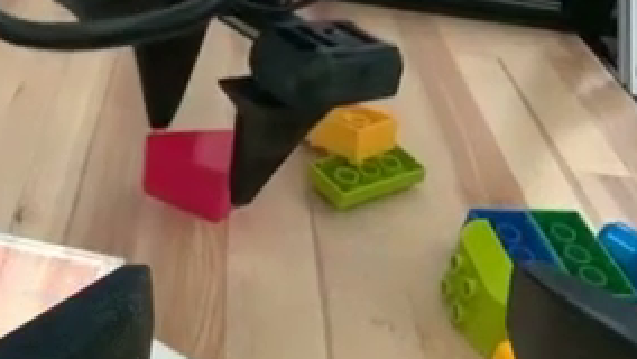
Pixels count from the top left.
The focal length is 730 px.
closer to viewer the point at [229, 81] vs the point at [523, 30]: the point at [229, 81]
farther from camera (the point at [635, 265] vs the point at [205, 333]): the point at [635, 265]
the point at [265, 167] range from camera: 12.9 in
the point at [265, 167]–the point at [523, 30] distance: 16.3 in
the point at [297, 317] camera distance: 13.0 in
